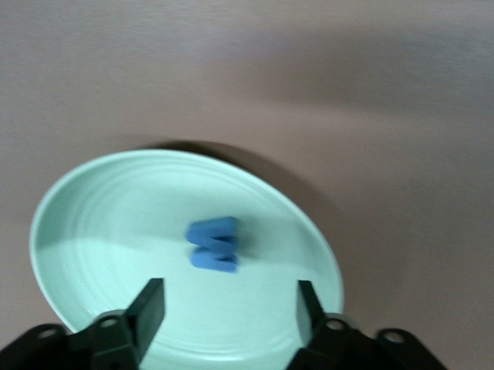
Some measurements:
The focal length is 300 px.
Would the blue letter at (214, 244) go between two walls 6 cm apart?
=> yes
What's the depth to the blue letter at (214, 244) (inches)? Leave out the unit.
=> 7.3
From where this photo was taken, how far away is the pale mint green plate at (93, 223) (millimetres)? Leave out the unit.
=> 192
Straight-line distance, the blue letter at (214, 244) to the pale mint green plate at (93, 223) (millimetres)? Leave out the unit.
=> 80
